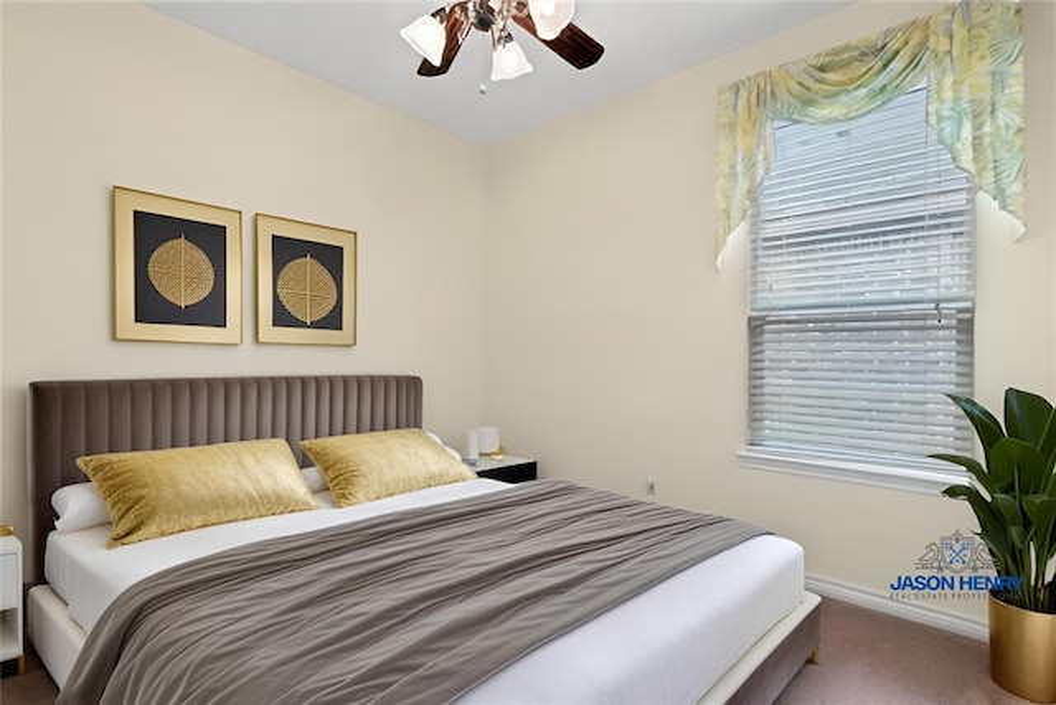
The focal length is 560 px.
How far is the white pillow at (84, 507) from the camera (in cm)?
232.8
